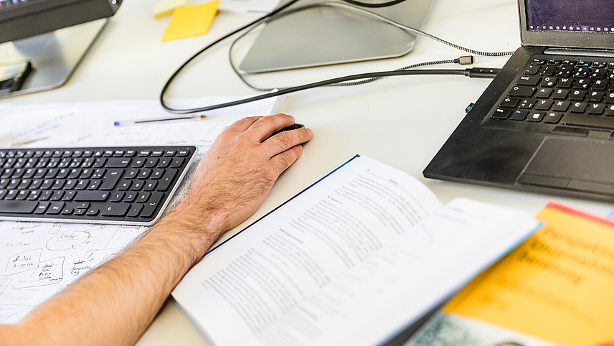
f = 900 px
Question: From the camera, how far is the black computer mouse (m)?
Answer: About 1.196 meters

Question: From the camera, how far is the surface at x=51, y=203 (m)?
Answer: About 1.190 meters

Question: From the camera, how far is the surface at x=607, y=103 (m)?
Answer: About 1.001 meters

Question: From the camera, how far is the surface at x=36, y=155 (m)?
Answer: About 1.283 meters

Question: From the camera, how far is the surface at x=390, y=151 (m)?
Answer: About 1.115 meters

